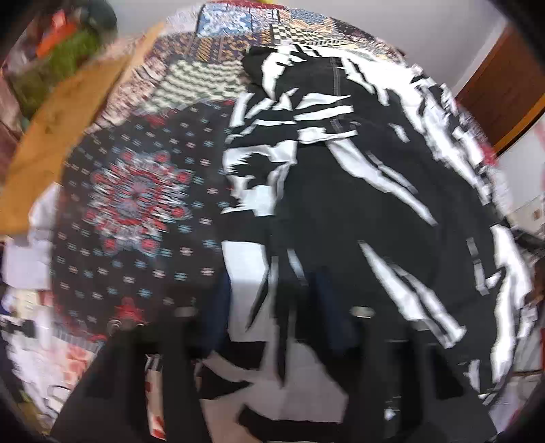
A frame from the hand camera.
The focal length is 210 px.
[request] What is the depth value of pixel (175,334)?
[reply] 6.0 centimeters
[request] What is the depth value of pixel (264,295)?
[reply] 10.8 centimeters
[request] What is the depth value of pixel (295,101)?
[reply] 17.9 centimeters
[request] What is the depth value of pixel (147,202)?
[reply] 15.1 centimeters
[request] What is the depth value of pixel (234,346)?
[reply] 9.9 centimeters
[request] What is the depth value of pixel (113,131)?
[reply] 16.3 centimeters
